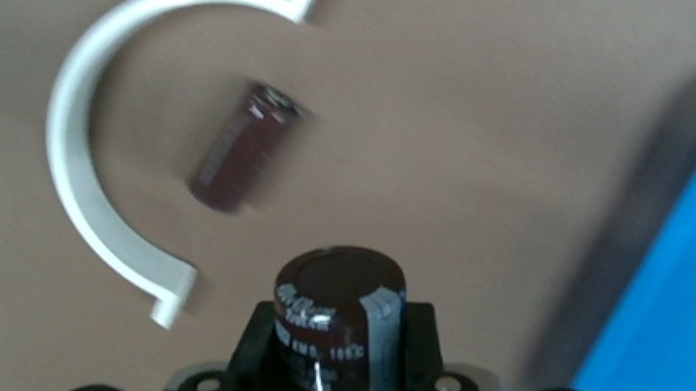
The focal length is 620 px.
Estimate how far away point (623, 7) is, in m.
0.306
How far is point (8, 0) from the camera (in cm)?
29.8
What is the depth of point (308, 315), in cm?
13.0
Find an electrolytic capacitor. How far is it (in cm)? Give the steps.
Pixel: (336, 359)
Edge pixels: (285, 368), (401, 359)
Span in pixels = √((401 - 285)² + (368 - 359)²) = 116 px
Real span ≈ 2.6 cm
Depth = focal length × real span / span in pixels = 620 × 2.6 / 116 = 13.9 cm
